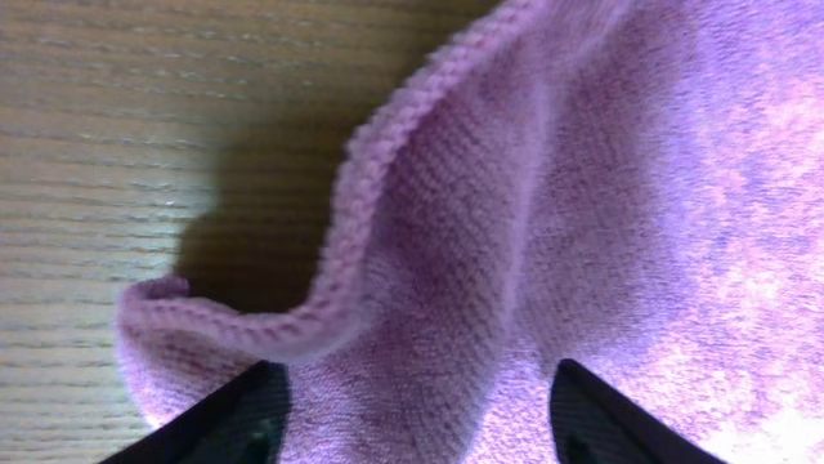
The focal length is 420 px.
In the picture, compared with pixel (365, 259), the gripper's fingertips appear lower.
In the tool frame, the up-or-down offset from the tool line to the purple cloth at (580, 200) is 39 mm up.
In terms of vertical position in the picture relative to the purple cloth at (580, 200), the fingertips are further down.
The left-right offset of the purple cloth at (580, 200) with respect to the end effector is 36 mm to the right.
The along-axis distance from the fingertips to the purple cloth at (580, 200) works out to 12 mm.
